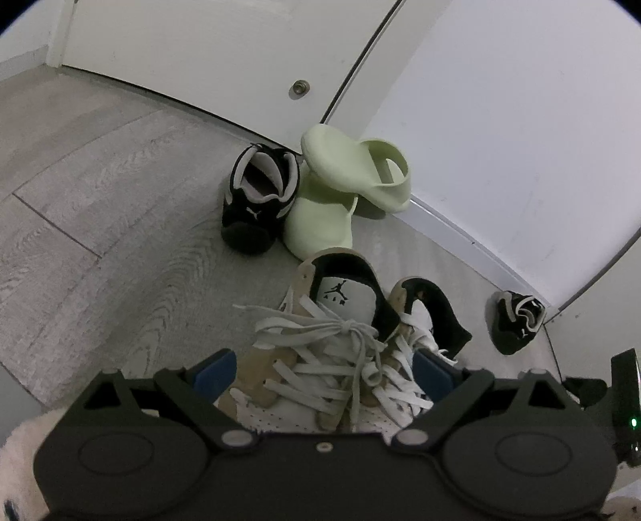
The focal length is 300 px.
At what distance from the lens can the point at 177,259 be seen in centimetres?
30.3

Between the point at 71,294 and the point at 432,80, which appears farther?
the point at 432,80

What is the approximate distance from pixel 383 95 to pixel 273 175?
0.934 ft

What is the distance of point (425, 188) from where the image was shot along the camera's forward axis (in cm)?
56.1

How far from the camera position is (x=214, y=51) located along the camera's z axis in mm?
422

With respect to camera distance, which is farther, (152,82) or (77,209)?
(152,82)

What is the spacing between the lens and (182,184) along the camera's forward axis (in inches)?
14.76

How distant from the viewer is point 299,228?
390 millimetres

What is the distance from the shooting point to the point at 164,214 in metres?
0.330

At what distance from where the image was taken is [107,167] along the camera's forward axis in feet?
1.057

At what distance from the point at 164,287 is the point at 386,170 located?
1.208ft

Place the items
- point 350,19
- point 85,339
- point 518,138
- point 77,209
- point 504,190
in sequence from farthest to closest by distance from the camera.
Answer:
point 504,190, point 518,138, point 350,19, point 77,209, point 85,339

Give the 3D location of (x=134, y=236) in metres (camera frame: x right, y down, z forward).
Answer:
(-0.221, -0.046, 0.288)

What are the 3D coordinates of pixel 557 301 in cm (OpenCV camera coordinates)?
(65.8, 7.1, 67.8)

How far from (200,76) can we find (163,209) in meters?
0.340

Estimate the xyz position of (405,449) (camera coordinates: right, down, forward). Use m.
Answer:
(0.015, 0.034, 0.051)

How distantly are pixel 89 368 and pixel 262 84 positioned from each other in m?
0.523

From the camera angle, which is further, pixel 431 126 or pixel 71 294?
pixel 431 126

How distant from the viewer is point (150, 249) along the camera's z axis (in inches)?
11.41

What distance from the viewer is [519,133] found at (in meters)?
0.440

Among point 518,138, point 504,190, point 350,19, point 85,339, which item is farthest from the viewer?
point 504,190

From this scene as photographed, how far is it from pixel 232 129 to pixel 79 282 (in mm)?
434

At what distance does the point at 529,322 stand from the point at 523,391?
55.5 centimetres
